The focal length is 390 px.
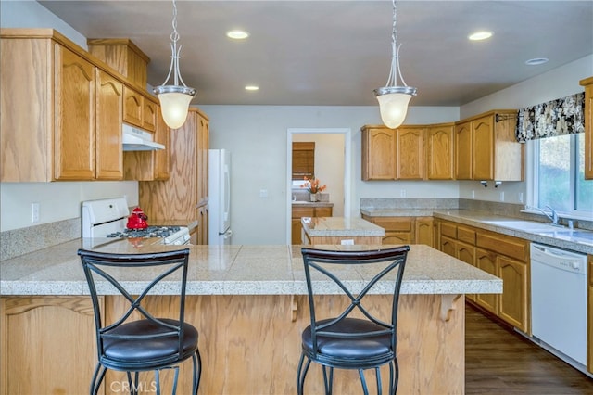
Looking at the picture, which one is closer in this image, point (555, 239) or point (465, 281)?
point (465, 281)

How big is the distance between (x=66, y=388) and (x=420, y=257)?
1867 mm

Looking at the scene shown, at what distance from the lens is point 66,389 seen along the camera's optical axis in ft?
6.02

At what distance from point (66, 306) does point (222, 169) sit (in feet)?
9.75

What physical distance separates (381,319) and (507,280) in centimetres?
214

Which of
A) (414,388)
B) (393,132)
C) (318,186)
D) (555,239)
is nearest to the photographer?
(414,388)

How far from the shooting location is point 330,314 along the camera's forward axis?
1922mm

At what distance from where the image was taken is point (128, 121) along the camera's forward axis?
2904mm

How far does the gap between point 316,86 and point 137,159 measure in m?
2.11

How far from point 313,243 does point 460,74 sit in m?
2.32

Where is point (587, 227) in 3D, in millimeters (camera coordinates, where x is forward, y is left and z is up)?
(3271, -2444, -253)

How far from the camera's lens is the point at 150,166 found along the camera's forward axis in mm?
3551

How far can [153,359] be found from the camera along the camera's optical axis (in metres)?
1.46

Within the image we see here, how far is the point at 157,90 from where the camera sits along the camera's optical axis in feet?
6.72

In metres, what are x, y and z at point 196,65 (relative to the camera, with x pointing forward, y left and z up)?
(3.63, 0.93, 1.23)

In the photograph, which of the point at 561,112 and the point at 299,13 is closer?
the point at 299,13

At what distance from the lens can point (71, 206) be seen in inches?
109

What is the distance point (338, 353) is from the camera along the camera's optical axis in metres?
1.48

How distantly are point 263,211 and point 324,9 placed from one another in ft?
11.6

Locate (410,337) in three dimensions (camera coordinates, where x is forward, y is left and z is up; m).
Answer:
(1.93, -0.56, -0.69)

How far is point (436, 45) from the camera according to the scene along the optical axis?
312 cm

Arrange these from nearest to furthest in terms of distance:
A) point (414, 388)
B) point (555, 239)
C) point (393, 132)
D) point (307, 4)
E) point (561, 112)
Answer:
point (414, 388), point (307, 4), point (555, 239), point (561, 112), point (393, 132)
